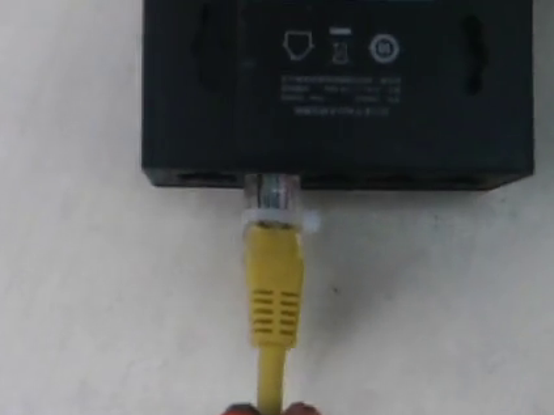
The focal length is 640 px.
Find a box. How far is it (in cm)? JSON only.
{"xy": [375, 123], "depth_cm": 12.7}
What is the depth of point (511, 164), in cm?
12.9
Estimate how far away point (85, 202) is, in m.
0.149
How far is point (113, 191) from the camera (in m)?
0.149
